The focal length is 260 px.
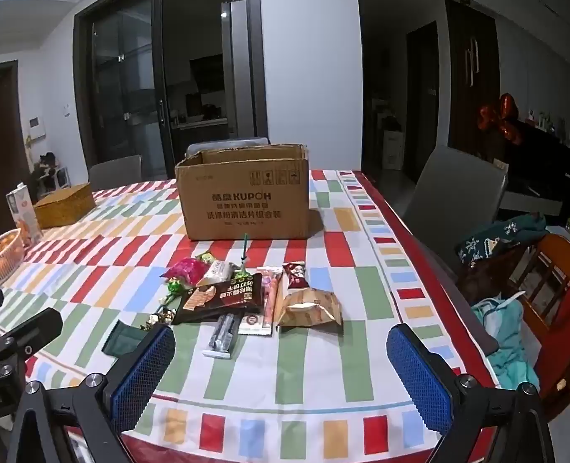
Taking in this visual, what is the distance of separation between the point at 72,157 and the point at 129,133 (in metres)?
0.643

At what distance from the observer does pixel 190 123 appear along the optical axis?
3.380 m

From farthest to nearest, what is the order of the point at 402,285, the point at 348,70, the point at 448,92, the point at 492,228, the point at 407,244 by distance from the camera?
the point at 448,92 > the point at 348,70 > the point at 492,228 > the point at 407,244 > the point at 402,285

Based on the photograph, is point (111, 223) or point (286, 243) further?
point (111, 223)

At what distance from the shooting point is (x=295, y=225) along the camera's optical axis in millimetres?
460

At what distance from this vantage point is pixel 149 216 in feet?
2.025

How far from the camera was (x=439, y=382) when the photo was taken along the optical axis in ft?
0.197

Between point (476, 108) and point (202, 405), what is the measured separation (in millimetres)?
2979

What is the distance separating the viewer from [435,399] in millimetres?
58

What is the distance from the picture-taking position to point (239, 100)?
163.7 centimetres

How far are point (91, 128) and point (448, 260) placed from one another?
100.00 inches

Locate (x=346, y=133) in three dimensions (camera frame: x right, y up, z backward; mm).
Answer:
(390, 625, -1522)

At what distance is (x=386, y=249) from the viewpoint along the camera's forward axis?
43.7 centimetres

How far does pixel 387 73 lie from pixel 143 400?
429.4 centimetres

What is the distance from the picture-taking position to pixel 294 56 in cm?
129.6

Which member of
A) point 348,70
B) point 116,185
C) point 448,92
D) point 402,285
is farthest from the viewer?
point 448,92

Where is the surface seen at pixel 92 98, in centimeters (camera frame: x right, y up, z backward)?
(-159.5, 115.0, -149.6)

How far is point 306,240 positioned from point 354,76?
53.24 inches

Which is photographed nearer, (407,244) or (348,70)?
(407,244)

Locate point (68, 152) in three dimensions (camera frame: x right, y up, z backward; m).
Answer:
(-1.886, 0.735, -1.596)

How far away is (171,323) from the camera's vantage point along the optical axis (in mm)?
300

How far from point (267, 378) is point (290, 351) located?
4.4 centimetres

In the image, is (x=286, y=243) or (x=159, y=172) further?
(x=159, y=172)
